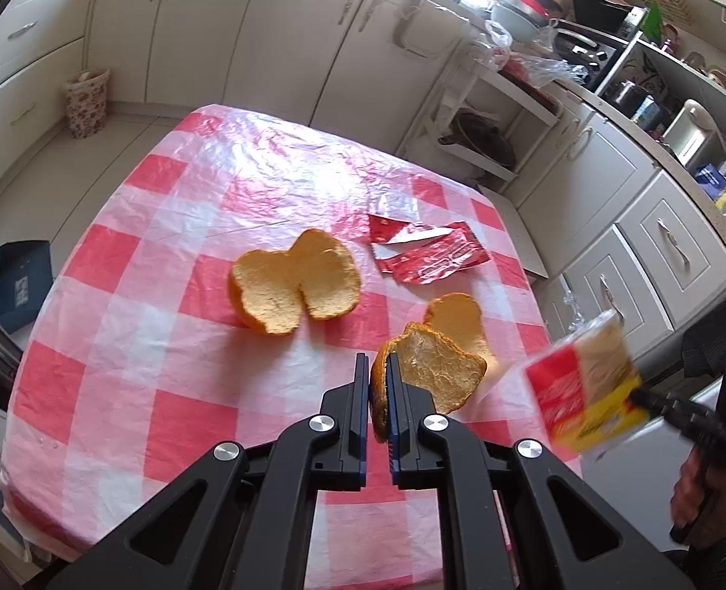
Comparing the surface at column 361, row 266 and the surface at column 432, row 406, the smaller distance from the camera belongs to the surface at column 432, row 406.
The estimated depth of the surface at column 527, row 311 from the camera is 34.4 centimetres.
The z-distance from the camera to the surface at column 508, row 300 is 34.3 centimetres.
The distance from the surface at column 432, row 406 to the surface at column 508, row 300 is 29.6 centimetres.
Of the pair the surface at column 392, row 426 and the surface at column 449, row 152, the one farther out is the surface at column 449, row 152.
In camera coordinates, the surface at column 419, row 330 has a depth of 14.3 centimetres.
